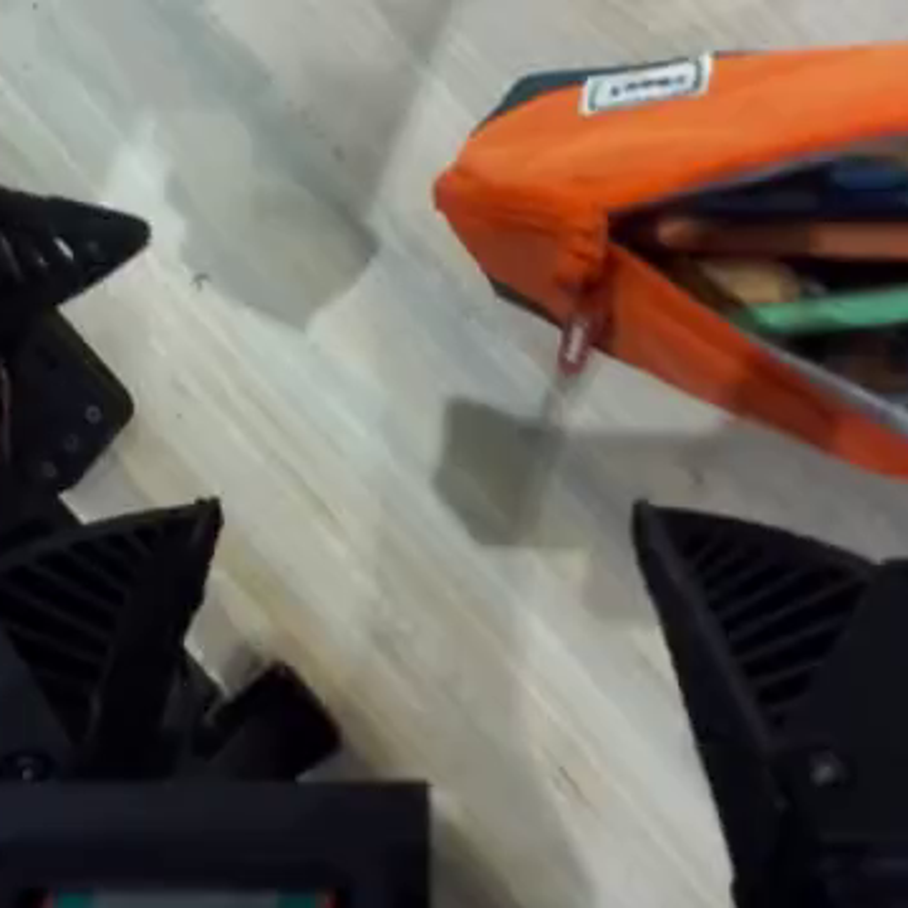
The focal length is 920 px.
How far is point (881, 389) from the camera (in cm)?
27.5
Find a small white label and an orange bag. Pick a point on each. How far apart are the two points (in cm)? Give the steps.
Small white label: pixel (672, 79), depth ≈ 26.7 cm
Orange bag: pixel (599, 142), depth ≈ 24.7 cm
Difference in the image plane ≈ 3.5 cm
Depth difference = 26.7 − 24.7 = 2.0 cm
Straight-line distance = √(difference in the image plane² + depth difference²) = √(3.5² + 2.0²) = 4.0 cm
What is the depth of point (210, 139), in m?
0.377
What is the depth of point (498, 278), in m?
0.310
